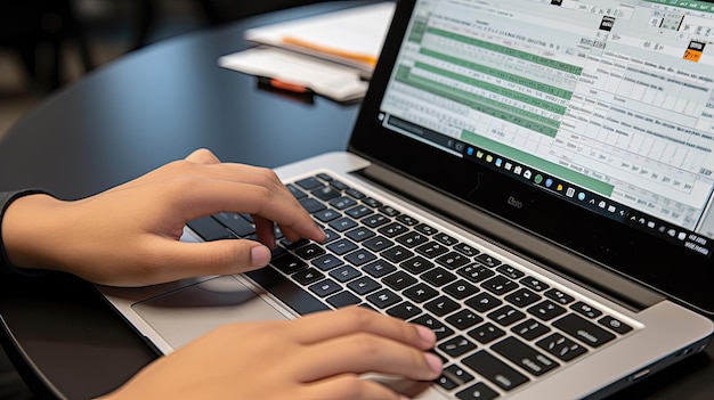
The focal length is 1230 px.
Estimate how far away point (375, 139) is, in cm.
90.3
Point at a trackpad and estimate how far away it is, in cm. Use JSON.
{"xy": [203, 309], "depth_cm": 71.7}
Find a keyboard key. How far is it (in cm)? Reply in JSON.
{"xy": [495, 370], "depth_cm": 65.2}
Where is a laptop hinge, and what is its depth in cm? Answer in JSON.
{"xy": [517, 239], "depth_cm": 78.9}
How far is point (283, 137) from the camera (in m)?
1.006
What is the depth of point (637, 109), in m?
0.745
